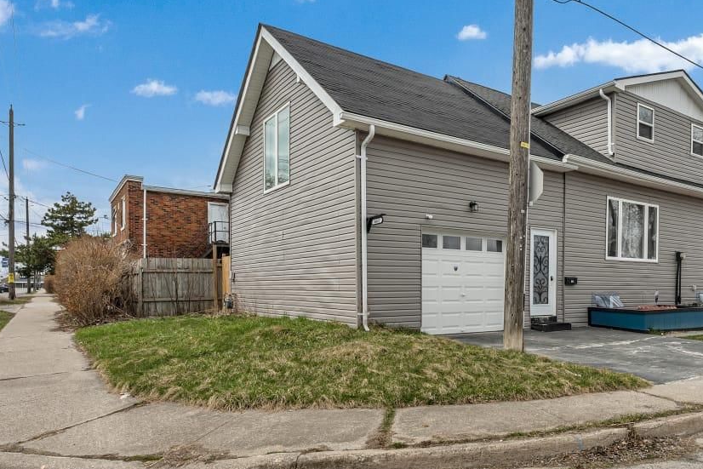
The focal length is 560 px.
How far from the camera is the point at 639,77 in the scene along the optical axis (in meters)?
15.2

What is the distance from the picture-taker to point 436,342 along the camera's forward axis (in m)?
7.90

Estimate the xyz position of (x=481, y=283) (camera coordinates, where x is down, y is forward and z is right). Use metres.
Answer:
(1.06, 11.94, 2.84)

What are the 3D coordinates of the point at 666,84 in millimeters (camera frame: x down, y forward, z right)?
(-4530, 16019, 9417)

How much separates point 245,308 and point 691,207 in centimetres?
1354

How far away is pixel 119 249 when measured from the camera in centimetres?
1724

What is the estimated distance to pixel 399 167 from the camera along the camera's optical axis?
11.2m

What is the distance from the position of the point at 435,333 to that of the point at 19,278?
7578cm

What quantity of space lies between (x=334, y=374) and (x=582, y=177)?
987cm

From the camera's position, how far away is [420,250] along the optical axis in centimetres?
1131

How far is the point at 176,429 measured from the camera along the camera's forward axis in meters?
5.13

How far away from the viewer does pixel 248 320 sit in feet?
37.2

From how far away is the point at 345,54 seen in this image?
50.0ft

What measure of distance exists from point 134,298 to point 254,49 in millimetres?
7593

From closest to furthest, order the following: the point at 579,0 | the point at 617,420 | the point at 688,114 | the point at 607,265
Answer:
the point at 617,420 → the point at 579,0 → the point at 607,265 → the point at 688,114

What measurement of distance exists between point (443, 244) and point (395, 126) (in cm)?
259

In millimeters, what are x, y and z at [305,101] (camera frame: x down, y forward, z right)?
(-2776, 12910, -847)

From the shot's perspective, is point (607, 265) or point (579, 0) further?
point (607, 265)

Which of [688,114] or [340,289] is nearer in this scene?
[340,289]

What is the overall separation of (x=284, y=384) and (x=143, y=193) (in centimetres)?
2080

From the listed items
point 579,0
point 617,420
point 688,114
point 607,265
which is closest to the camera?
point 617,420

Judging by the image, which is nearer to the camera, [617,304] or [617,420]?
[617,420]

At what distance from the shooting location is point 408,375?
19.9ft
